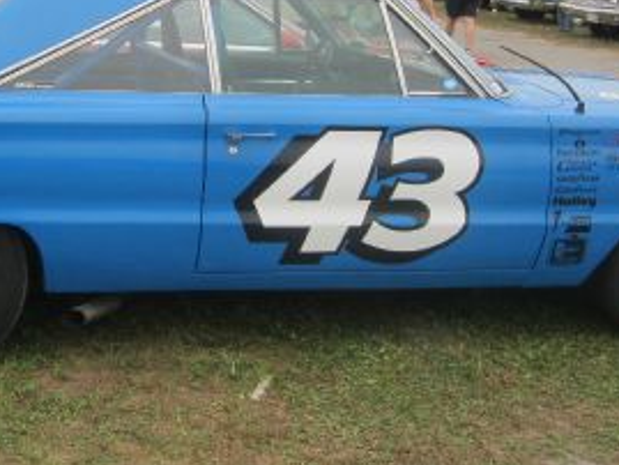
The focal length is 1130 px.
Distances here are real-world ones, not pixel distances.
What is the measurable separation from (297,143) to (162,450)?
1.20 metres

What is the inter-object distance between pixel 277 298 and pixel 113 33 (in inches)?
58.6

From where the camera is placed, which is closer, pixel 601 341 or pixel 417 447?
pixel 417 447

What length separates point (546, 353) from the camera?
4.63m

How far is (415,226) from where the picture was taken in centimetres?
428

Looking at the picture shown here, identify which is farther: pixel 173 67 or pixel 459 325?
pixel 459 325

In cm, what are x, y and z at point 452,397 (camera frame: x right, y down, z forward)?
(50, 58, 417)

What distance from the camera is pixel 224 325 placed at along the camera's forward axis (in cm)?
463

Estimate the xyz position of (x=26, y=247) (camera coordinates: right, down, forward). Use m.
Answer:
(-1.02, 0.06, 4.04)

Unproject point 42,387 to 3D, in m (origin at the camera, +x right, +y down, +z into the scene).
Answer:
(-0.93, 0.54, 3.93)

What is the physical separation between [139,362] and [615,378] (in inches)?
70.5

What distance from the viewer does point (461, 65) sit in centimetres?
445

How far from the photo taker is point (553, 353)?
464cm

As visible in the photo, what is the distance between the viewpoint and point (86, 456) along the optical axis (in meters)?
3.52

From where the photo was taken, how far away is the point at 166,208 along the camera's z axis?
157 inches

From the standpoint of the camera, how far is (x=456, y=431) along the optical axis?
393 centimetres

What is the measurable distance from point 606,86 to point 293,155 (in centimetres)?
183

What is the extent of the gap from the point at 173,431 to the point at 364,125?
131 centimetres

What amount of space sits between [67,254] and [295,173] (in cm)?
87

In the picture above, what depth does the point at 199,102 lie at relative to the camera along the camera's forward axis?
13.2ft
